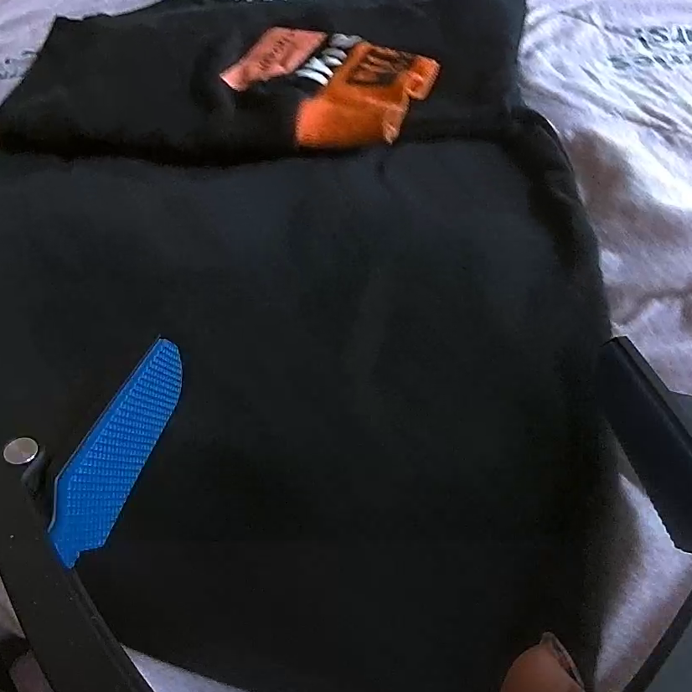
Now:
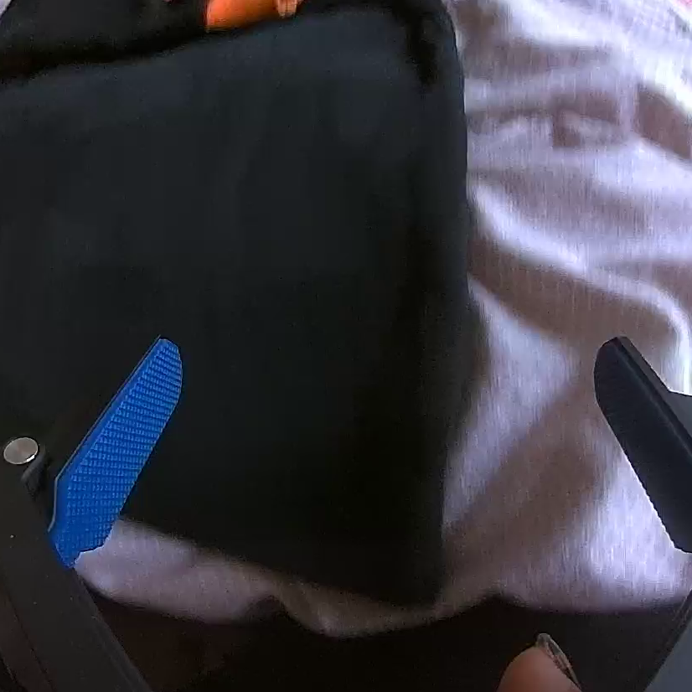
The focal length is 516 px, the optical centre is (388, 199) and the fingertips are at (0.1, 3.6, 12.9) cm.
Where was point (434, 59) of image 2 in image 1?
[570, 227]
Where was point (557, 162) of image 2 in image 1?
[691, 347]
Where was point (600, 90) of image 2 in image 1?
out of view
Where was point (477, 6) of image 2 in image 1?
[595, 155]
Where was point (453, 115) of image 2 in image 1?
[601, 300]
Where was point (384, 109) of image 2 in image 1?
[531, 290]
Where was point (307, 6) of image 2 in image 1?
[407, 128]
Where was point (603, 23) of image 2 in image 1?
out of view
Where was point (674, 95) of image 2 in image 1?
out of view
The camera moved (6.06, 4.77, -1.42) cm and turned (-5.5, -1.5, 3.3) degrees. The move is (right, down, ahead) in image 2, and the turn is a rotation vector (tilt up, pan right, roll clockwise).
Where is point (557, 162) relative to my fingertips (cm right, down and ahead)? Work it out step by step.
Match in image 1: (691, 347)
Lens distortion: too large to triangulate
Depth by eye ≈ 18.0 cm
Right of the camera ≈ 6.1 cm
Down from the camera ≈ -1.3 cm
Offset = (right, down, depth) − fingertips = (6.1, -1.3, 18.0) − (0.1, 3.6, 12.9) = (6.0, -4.9, 5.1) cm
Is that point where the fingertips would close? no
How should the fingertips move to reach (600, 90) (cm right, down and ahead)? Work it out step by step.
Match in image 1: out of view, so can't triangulate
Depth by eye ≈ 18.8 cm
Right of the camera ≈ 8.4 cm
Down from the camera ≈ -4.3 cm
Offset = (right, down, depth) − fingertips = (8.4, -4.3, 18.8) − (0.1, 3.6, 12.9) = (8.3, -7.9, 5.9) cm
Is that point where the fingertips would close? no
